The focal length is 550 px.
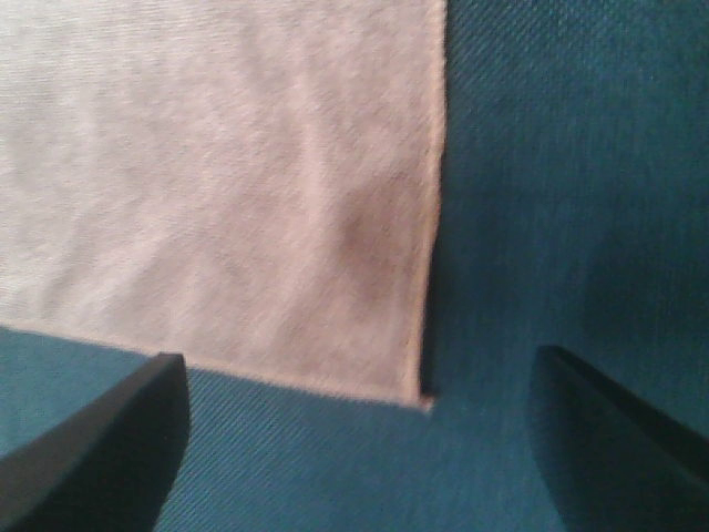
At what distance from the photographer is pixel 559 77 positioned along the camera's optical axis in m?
0.139

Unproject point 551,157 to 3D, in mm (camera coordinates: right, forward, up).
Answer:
(50, 143, 23)

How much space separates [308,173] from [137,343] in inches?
3.95

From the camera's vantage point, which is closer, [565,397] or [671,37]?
[565,397]

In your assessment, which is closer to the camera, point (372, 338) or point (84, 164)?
point (372, 338)

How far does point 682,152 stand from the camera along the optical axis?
13.1 centimetres

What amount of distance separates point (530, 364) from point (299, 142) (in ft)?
0.307

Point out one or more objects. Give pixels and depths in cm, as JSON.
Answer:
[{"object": "towel", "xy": [221, 190], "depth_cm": 18.6}]

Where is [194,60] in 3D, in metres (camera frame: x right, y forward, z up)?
(-0.052, 0.182, 0.061)

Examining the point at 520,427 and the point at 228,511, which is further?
the point at 228,511

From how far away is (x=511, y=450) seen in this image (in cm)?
16.0

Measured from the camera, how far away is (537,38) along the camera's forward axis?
0.140 metres

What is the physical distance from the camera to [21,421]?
252 millimetres

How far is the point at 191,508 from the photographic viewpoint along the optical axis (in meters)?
0.217

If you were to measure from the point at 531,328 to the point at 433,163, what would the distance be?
5.3 cm

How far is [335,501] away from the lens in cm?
18.9

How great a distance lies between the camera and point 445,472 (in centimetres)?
17.0

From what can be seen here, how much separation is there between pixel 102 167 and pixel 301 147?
0.275 ft
